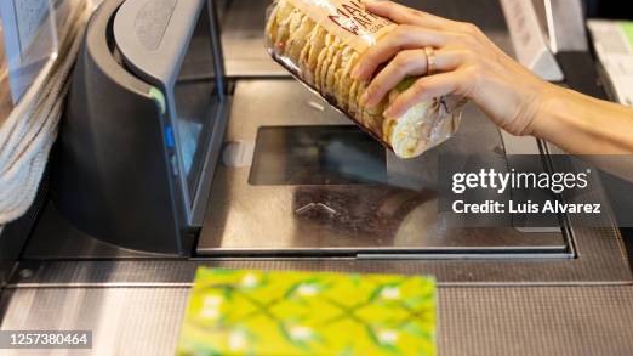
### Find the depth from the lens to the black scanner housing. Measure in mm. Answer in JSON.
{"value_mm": 1005}

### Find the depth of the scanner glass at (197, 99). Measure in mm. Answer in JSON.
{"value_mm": 1142}

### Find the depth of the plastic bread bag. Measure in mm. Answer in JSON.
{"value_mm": 1057}

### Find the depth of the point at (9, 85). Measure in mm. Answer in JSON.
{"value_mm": 1044}

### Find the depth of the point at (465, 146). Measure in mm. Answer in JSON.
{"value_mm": 1153}

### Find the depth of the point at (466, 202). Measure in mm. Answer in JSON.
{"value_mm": 1094}

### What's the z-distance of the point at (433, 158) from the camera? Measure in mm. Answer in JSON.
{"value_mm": 1142}

